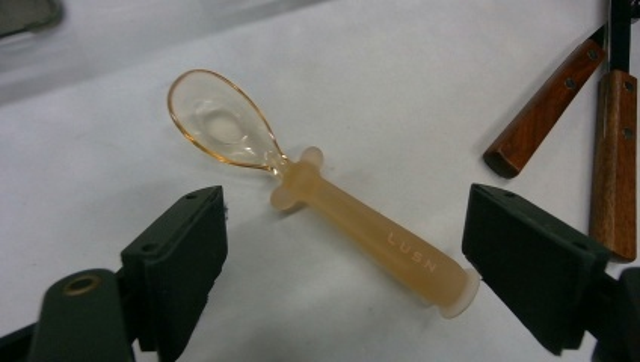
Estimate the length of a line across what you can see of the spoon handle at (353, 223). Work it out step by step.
Real size ≈ 8.5 cm
Endpoints: (284, 178), (470, 299)
Size in pixels = √((470 − 284)² + (299 − 178)²) = 222 px
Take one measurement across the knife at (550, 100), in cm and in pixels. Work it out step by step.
Real size ≈ 1.5 cm
Endpoints: (539, 90), (563, 111)
Size in pixels = √((563 − 539)² + (111 − 90)²) = 32 px
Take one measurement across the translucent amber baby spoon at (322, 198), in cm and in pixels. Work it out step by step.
Real size ≈ 14.4 cm
Endpoints: (173, 83), (465, 308)
Size in pixels = √((465 − 173)² + (308 − 83)²) = 369 px
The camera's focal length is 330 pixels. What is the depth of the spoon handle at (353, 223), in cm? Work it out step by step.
Distance from the camera = focal length × real size ÷ size in pixels = 330 × 8.5 ÷ 222 = 12.6 cm
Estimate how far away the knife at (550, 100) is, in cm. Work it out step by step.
Distance from the camera = focal length × real size ÷ size in pixels = 330 × 1.5 ÷ 32 = 15.5 cm
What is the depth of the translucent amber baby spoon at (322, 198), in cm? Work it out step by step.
Distance from the camera = focal length × real size ÷ size in pixels = 330 × 14.4 ÷ 369 = 12.9 cm
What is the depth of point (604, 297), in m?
0.062
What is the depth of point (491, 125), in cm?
15.7
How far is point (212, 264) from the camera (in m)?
0.084
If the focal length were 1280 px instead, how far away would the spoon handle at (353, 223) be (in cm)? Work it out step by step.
Distance from the camera = focal length × real size ÷ size in pixels = 1280 × 8.5 ÷ 222 = 49.0 cm
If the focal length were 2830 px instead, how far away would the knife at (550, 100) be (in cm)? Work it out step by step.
Distance from the camera = focal length × real size ÷ size in pixels = 2830 × 1.5 ÷ 32 = 132.7 cm
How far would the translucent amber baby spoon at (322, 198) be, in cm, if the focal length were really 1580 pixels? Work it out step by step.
Distance from the camera = focal length × real size ÷ size in pixels = 1580 × 14.4 ÷ 369 = 61.7 cm
